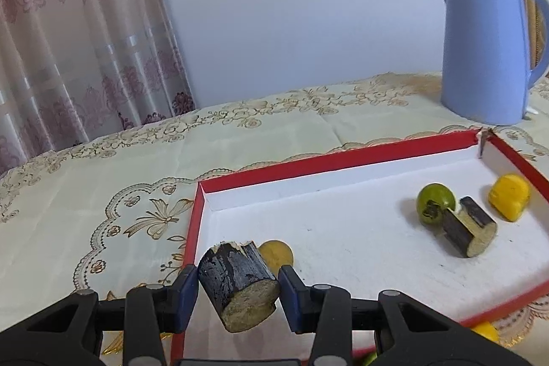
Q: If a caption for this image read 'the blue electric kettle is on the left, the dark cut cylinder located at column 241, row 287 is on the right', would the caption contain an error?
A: Yes
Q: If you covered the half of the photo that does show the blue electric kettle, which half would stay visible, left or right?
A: Left
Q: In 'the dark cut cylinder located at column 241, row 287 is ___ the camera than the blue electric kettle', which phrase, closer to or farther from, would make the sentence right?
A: Closer to
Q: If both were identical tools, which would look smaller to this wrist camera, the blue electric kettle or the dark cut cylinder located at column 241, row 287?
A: The blue electric kettle
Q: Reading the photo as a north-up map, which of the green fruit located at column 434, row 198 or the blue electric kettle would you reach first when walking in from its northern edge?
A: The blue electric kettle
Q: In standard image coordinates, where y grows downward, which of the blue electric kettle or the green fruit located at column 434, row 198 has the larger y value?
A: The green fruit
